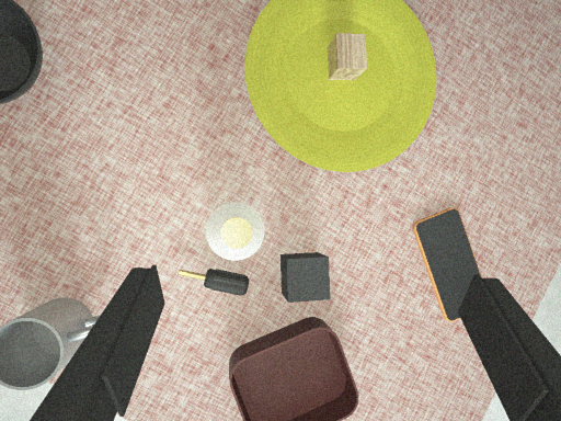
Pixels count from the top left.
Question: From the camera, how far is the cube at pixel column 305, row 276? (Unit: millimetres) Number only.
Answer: 428

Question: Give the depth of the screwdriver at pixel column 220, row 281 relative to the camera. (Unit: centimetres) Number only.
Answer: 43.9

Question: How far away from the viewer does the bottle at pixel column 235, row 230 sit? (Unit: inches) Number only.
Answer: 13.5

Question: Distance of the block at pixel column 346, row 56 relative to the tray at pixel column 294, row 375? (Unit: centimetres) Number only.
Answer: 41.0

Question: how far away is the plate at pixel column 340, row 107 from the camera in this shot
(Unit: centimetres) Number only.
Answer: 48.5

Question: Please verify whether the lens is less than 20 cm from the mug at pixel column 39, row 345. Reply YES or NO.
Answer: NO.

